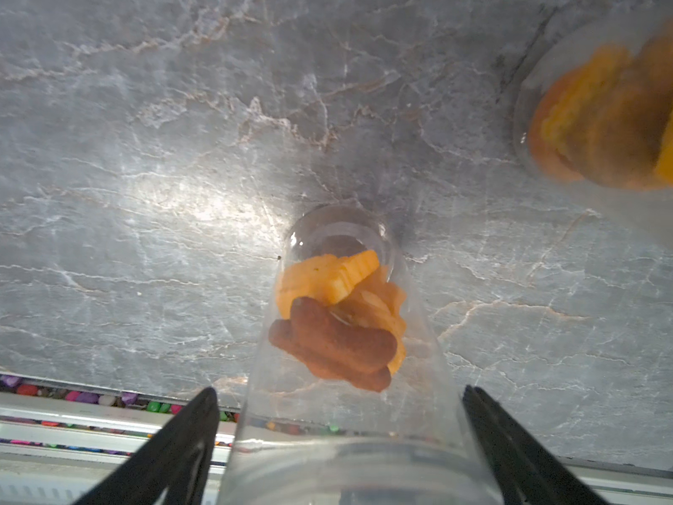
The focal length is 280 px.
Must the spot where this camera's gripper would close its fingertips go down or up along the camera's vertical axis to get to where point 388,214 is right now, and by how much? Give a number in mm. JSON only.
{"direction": "up", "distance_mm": 67}

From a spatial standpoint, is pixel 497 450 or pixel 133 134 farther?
pixel 133 134

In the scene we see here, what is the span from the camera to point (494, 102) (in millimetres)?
122

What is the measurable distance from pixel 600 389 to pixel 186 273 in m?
0.311

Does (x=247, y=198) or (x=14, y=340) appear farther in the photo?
(x=14, y=340)

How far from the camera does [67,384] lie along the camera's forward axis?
0.691ft

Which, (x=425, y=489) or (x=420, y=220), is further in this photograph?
(x=420, y=220)

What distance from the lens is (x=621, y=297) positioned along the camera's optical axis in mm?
177

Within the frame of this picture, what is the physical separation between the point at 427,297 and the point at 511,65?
0.374 feet

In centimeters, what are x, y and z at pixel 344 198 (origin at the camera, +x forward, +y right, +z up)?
(14.0, 0.4, 2.5)

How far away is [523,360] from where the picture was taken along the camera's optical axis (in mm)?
202

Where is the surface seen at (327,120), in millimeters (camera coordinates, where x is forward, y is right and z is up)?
(123, -4, 54)

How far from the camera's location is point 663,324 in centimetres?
19.0

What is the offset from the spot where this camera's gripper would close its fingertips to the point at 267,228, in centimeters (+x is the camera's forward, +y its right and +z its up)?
(5.0, -3.7, 6.0)

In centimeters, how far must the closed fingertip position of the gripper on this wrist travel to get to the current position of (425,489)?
3.3

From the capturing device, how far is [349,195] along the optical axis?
0.139 meters

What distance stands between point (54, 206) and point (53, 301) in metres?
0.059

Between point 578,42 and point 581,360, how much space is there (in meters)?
0.195

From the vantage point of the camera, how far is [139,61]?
0.362 feet

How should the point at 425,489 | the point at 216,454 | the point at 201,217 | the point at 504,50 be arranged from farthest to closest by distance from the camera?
1. the point at 216,454
2. the point at 201,217
3. the point at 504,50
4. the point at 425,489

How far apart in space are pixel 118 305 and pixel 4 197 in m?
0.069

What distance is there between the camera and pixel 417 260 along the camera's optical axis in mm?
159

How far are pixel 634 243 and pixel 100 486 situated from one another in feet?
0.806

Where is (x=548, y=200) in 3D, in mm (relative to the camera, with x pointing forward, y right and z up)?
(144, 109, 25)

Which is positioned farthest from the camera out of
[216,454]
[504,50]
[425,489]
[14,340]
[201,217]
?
[216,454]

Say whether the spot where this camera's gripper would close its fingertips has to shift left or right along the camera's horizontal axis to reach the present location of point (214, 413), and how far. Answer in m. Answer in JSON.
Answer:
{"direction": "left", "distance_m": 0.043}

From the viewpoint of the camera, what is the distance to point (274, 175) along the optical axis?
0.133 m
